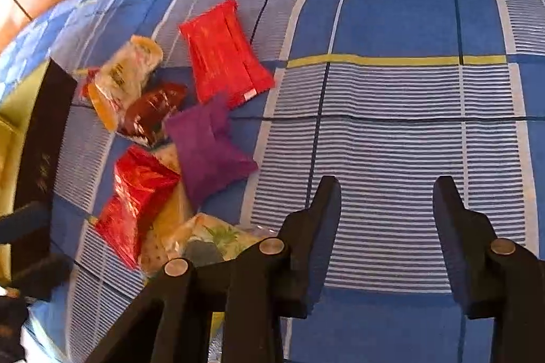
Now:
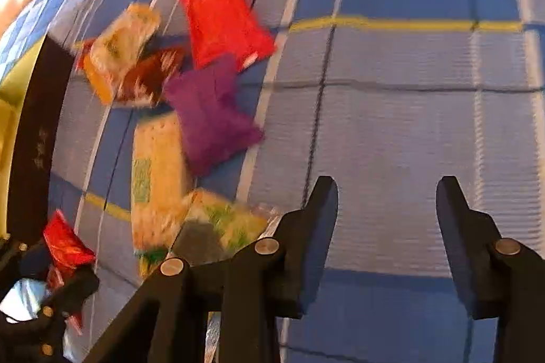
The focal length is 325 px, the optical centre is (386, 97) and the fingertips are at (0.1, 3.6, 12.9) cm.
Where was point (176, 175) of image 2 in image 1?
[178, 203]
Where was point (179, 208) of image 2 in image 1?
[182, 231]
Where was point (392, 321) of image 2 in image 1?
[389, 335]
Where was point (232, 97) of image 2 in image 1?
[233, 130]
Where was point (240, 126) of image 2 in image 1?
[240, 158]
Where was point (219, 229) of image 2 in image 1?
[221, 248]
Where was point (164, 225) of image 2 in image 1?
[168, 248]
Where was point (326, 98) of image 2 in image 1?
[322, 131]
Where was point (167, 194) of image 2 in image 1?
[170, 220]
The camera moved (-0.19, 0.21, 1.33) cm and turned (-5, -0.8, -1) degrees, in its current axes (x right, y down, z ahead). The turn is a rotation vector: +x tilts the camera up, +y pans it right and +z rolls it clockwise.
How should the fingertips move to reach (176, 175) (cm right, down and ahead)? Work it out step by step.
Match in image 1: (178, 203)
Lens distortion: too large to triangulate
Depth by eye ≈ 16.5 cm
Right of the camera ≈ -12.8 cm
Down from the camera ≈ 4.8 cm
From the fingertips = (right, down, depth) − fingertips = (-12.8, 4.8, 16.5) − (0.1, 3.6, 12.9) = (-12.9, 1.2, 3.6) cm
Between the fingers? no
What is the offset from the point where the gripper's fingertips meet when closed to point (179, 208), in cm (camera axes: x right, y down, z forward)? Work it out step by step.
Match in image 1: (182, 231)
Lens distortion: too large to triangulate
Depth by eye ≈ 15.3 cm
Right of the camera ≈ -12.0 cm
Down from the camera ≈ 6.5 cm
From the fingertips = (right, down, depth) − fingertips = (-12.0, 6.5, 15.3) − (0.1, 3.6, 12.9) = (-12.1, 2.9, 2.4) cm
Between the fingers? no
